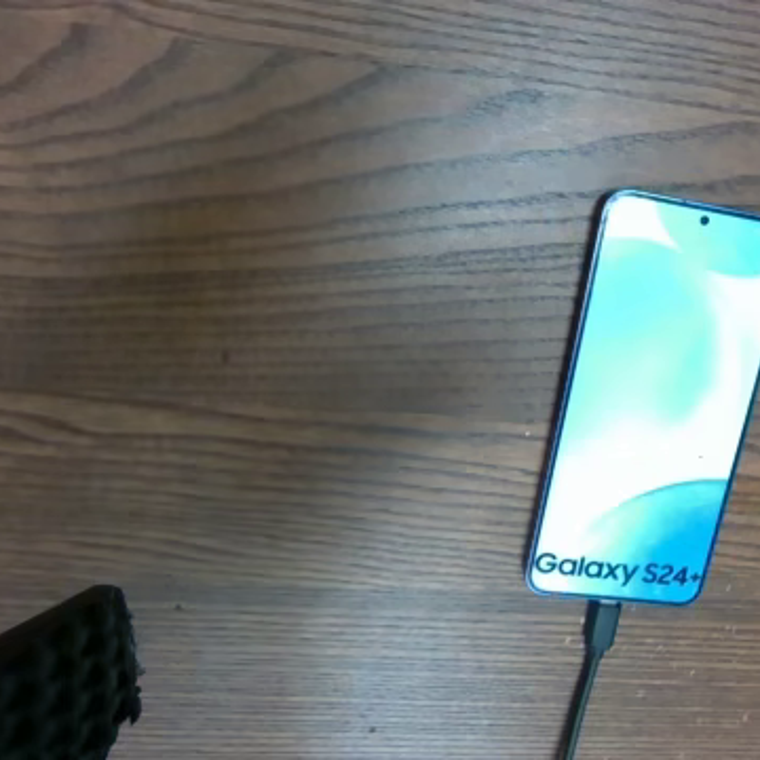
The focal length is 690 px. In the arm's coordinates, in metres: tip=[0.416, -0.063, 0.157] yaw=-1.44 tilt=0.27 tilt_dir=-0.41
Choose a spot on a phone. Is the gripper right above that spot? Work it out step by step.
Phone: pixel (689, 262)
Spot straight below the gripper: (402, 376)
Offset right in the picture ~ 0.102 m
Offset up in the picture ~ 0.042 m
Picture right, in the arm's axes = (cos(yaw), sin(yaw)) = (cos(-1.44), sin(-1.44)) = (0.130, -0.991)
Picture up, in the arm's axes = (-sin(yaw), cos(yaw)) = (0.991, 0.130)
Move = offset right * picture right + offset up * picture up = 0.102 * (0.130, -0.991) + 0.042 * (0.991, 0.130) = (0.055, -0.096) m
Target = tip + move = (0.416, -0.063) + (0.055, -0.096) = (0.471, -0.159) m
Length of the move = sqrt(0.055**2 + (-0.096)**2) = 0.111 m
Lined up (within 0.02 m)? 0.111 >= 0.02, so no
